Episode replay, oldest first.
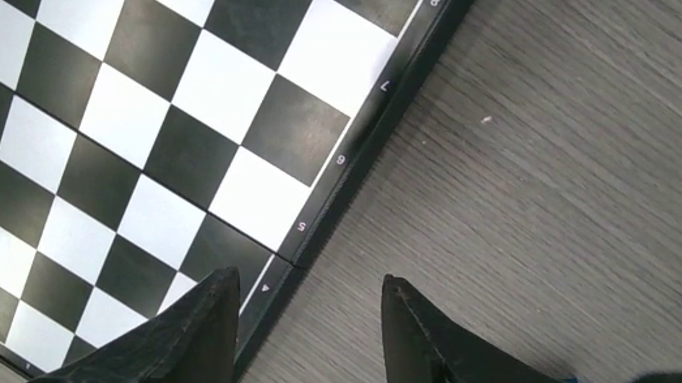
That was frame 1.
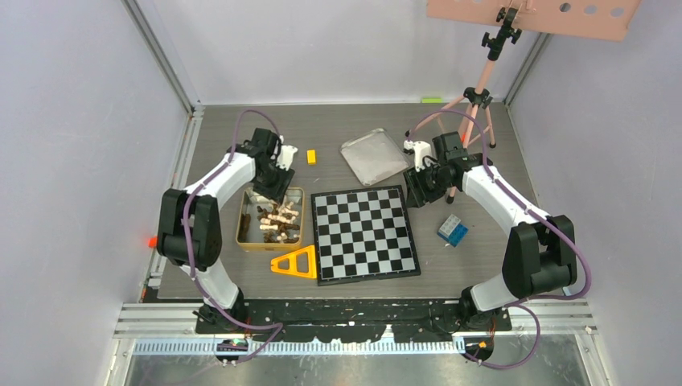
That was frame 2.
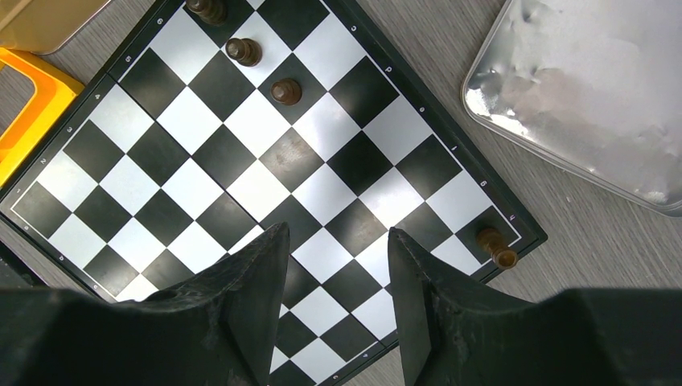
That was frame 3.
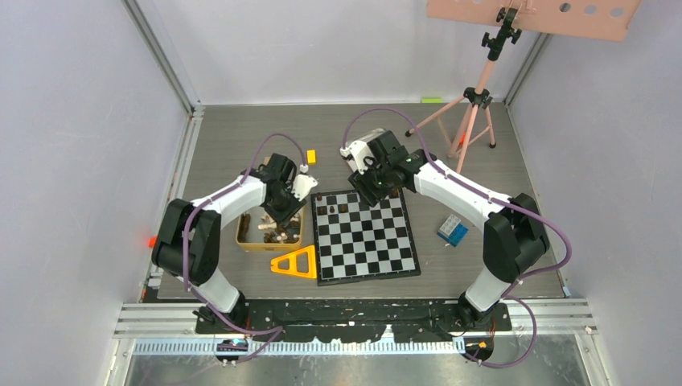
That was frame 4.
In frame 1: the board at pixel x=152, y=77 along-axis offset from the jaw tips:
9.9 cm
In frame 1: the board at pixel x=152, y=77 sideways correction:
Left 6.1 cm
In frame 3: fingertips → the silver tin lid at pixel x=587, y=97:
19.5 cm
